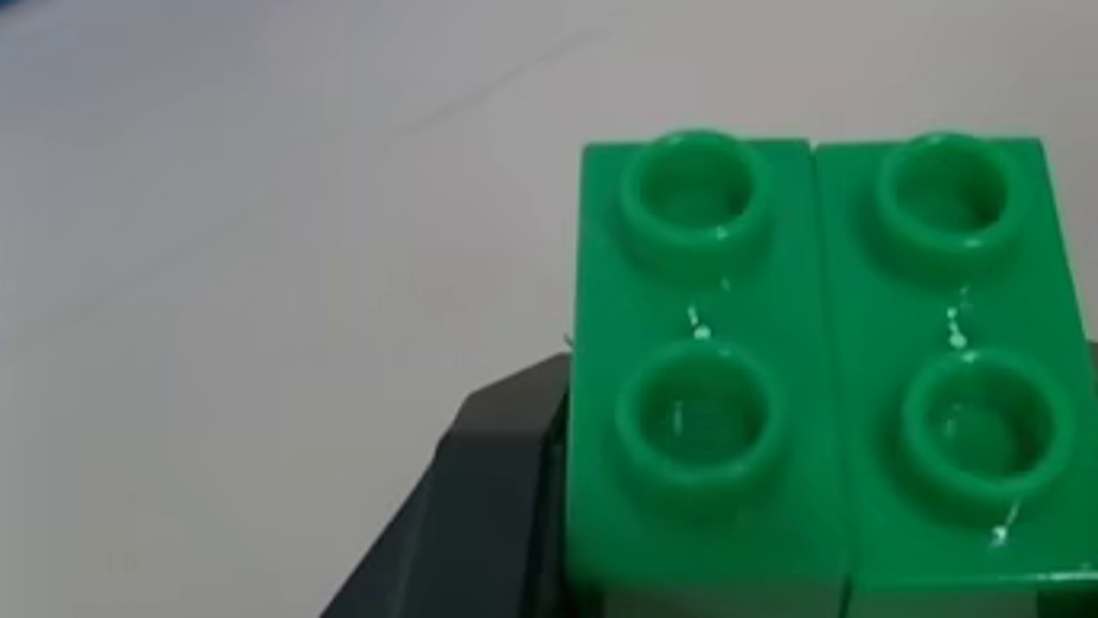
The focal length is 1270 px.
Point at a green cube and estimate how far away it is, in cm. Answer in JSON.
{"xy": [709, 555], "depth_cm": 6.9}
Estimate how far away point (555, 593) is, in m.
0.067
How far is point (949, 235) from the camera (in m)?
0.078
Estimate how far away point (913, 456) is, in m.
0.070
